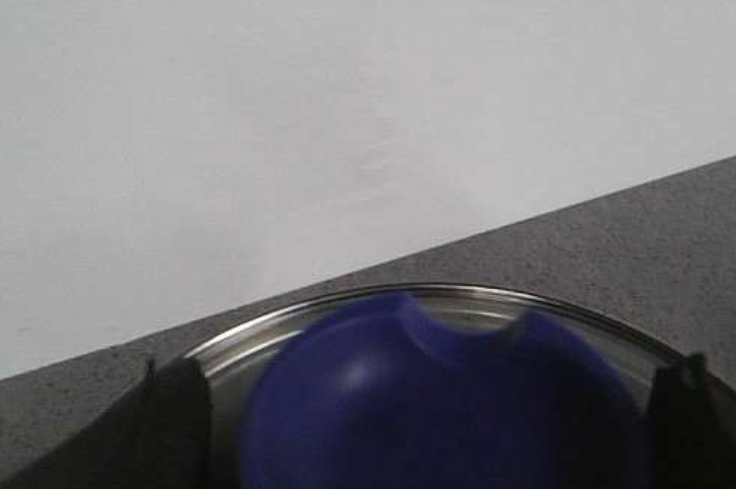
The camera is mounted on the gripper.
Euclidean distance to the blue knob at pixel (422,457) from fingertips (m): 0.007
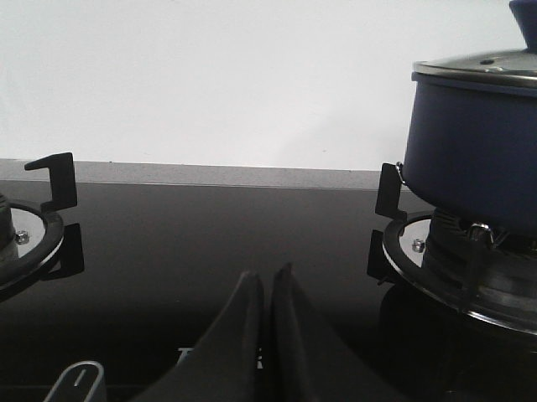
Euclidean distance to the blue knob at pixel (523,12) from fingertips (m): 0.265
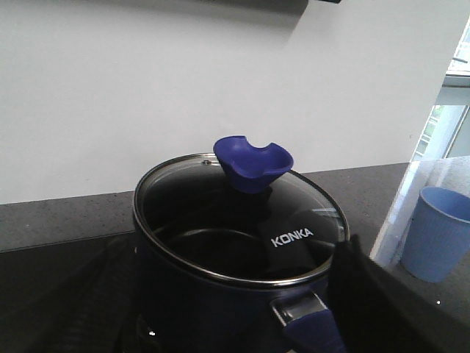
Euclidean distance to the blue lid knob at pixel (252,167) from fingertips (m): 0.164
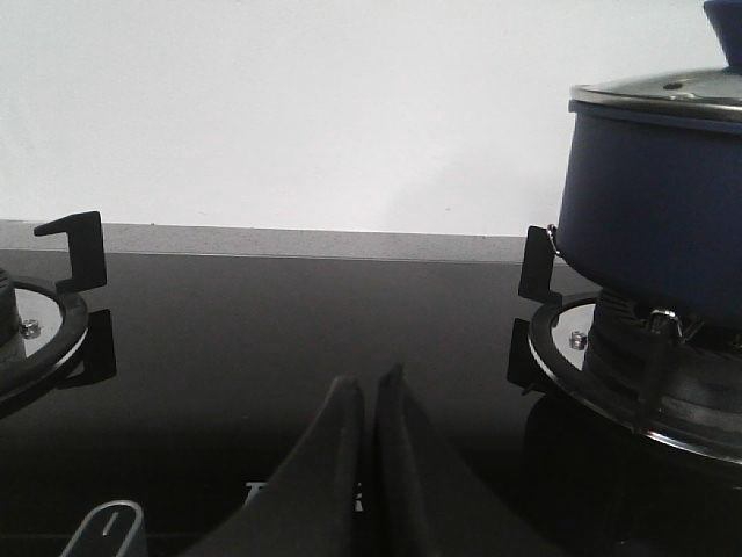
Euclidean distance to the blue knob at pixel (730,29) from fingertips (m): 0.264
